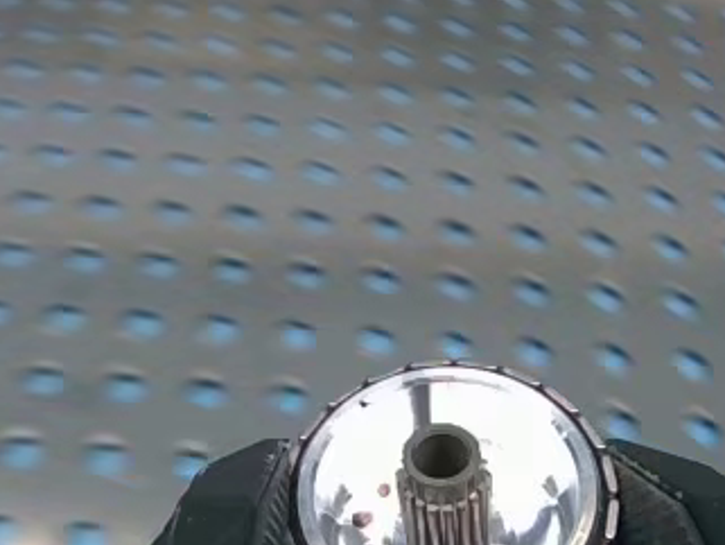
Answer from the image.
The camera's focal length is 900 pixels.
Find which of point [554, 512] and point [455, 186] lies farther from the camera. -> point [455, 186]
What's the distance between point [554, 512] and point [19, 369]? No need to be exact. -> approximately 129 millimetres
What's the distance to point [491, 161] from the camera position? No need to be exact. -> approximately 235 millimetres
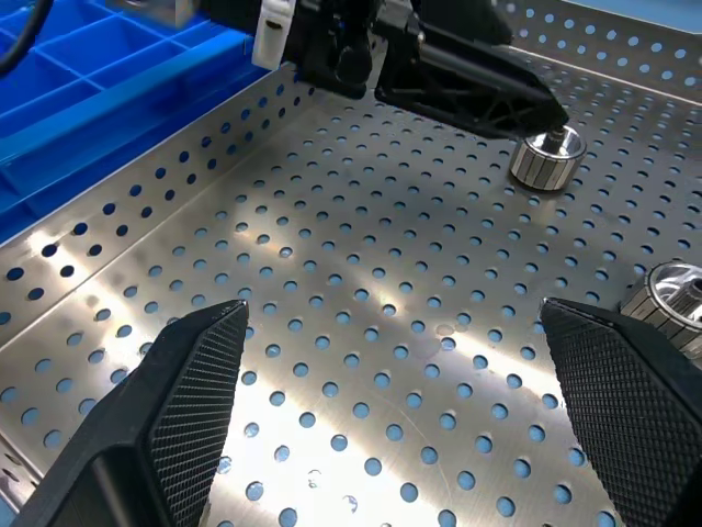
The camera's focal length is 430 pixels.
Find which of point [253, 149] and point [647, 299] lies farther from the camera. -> point [253, 149]
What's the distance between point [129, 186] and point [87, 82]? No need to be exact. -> approximately 102 millimetres
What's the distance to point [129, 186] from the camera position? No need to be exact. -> approximately 219 millimetres
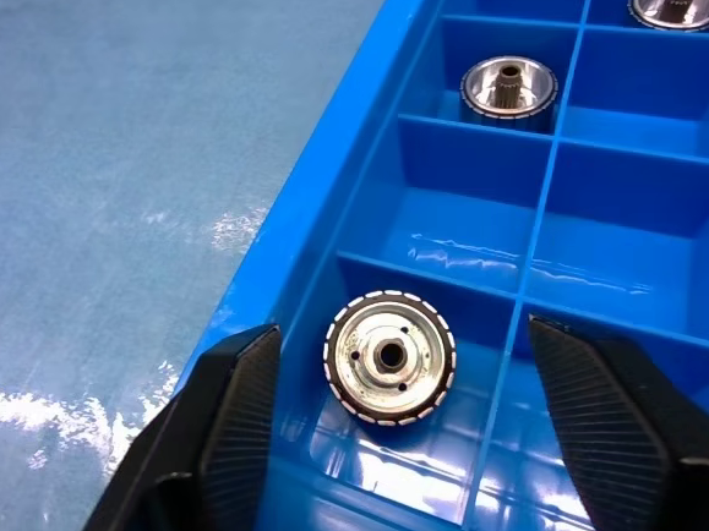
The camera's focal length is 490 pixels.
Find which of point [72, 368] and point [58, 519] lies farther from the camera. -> point [72, 368]
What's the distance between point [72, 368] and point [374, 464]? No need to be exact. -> approximately 142 millimetres
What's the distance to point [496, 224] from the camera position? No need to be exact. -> approximately 213 millimetres
